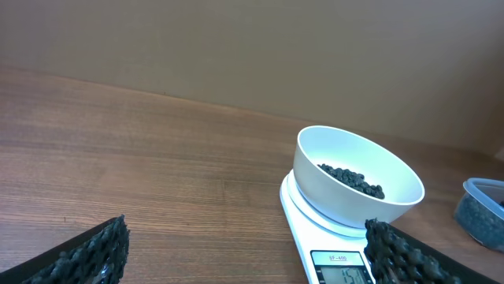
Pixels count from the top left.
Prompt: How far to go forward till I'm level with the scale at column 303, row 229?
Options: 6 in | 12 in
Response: 6 in

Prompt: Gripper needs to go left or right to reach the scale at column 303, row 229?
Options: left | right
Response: right

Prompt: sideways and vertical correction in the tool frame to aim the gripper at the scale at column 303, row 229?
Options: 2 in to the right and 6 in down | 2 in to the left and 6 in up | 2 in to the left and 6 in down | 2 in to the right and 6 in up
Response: 2 in to the right and 6 in down

